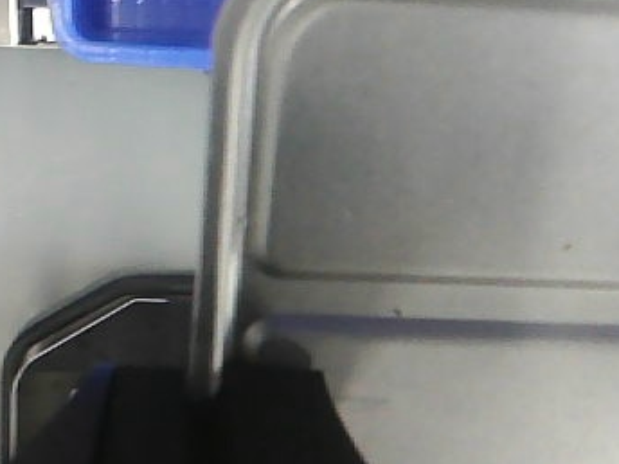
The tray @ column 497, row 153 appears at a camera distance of 11.5 cm.
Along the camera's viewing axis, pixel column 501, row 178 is 11.6 cm out.
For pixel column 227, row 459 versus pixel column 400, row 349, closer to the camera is pixel column 227, row 459.
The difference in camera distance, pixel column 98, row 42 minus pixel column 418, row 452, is 52.1 cm.
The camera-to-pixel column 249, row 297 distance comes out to 12.0 cm.
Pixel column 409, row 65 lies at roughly 11.3 cm from the camera.
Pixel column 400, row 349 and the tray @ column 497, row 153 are 3.0 cm apart.
